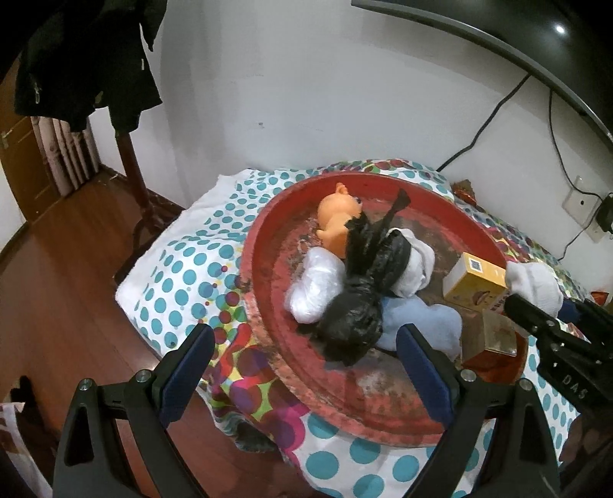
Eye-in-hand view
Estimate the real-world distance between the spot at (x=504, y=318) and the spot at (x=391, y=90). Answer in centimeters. 42.0 centimeters
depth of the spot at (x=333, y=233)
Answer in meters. 0.218 meters
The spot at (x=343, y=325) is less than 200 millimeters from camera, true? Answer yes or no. yes
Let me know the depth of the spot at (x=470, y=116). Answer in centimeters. 29.1 centimeters
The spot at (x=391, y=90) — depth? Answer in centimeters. 34.2 centimeters
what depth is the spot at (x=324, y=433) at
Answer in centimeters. 13.9 centimeters
